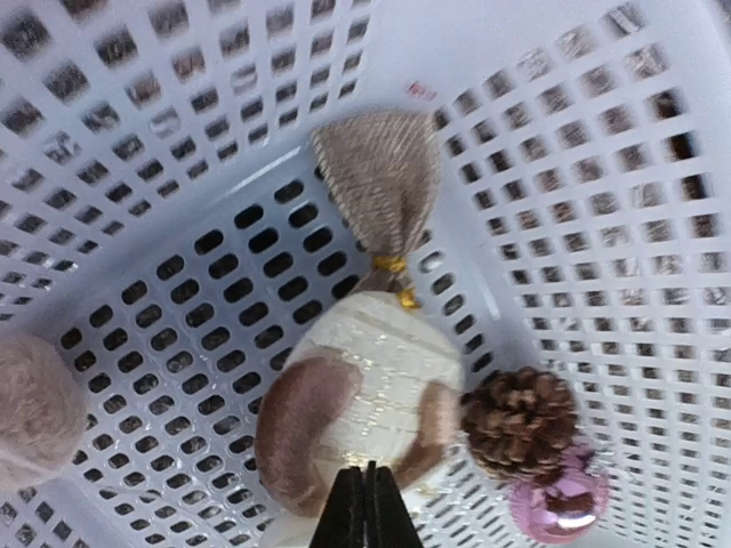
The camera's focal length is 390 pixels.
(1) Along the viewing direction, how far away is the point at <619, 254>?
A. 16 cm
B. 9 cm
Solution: B
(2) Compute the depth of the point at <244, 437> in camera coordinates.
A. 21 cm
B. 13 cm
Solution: B
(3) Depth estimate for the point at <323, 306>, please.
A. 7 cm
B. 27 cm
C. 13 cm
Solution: C
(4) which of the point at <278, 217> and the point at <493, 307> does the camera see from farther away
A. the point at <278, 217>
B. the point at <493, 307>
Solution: B
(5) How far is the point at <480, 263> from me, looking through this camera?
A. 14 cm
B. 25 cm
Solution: A
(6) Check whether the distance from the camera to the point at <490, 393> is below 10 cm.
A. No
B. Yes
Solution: A
